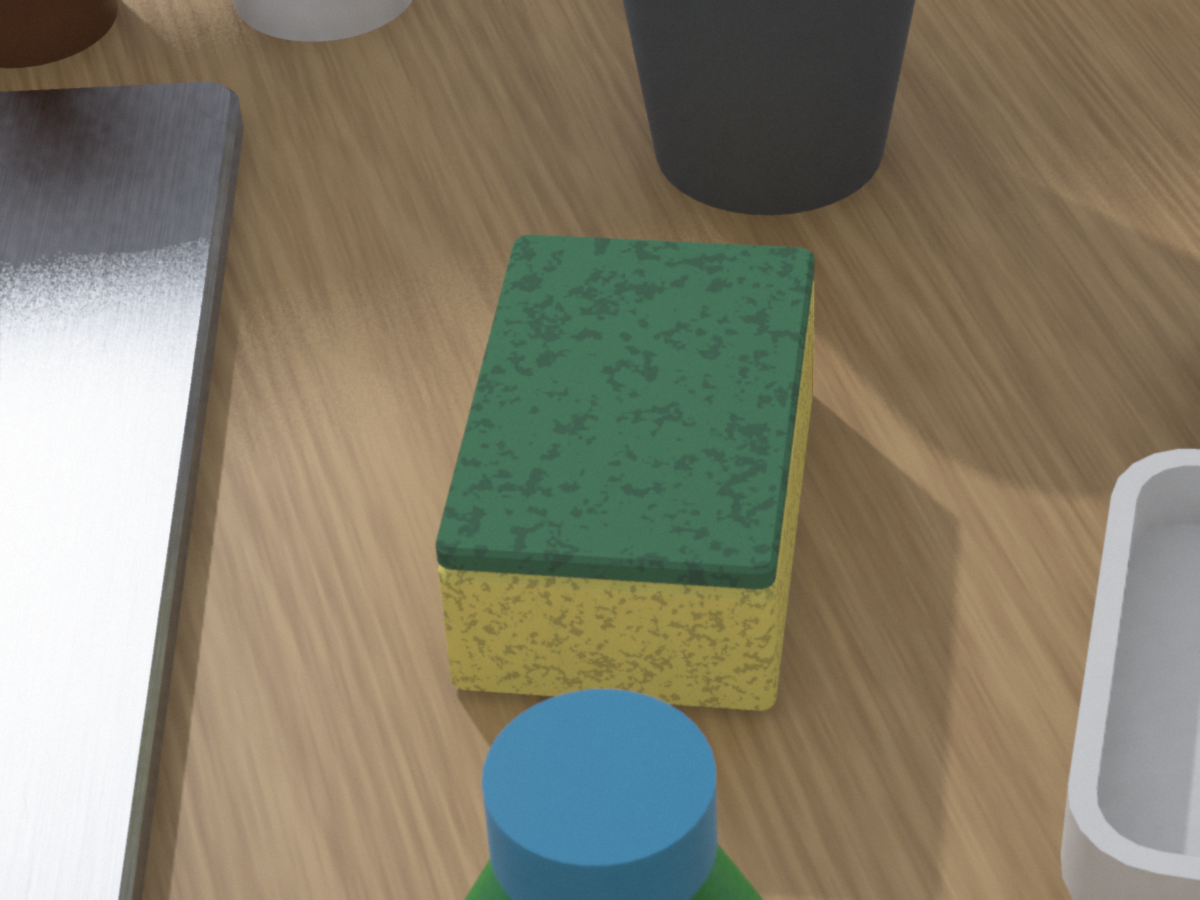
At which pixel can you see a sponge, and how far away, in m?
(632,472), 0.530 m

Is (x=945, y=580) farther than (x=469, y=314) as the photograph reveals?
No

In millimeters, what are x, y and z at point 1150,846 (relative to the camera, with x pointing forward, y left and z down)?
(502, -101, 73)

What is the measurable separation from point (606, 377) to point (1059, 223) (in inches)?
5.94

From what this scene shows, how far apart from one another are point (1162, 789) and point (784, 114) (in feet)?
0.641

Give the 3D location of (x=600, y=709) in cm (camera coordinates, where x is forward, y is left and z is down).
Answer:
(35.7, 0.0, 3.4)

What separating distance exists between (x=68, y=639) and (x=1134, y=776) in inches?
8.26

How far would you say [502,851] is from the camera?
1.134 ft

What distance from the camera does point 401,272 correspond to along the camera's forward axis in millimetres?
646

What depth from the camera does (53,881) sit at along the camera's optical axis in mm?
496

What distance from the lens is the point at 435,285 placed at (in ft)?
2.105

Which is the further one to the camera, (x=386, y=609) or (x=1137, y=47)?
(x=1137, y=47)

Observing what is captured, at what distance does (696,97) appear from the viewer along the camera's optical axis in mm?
634

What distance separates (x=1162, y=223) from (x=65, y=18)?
287 mm

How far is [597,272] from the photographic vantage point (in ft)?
1.894

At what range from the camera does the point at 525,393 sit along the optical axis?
549 millimetres

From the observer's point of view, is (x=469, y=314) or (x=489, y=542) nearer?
(x=489, y=542)

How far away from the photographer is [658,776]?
34.8 cm
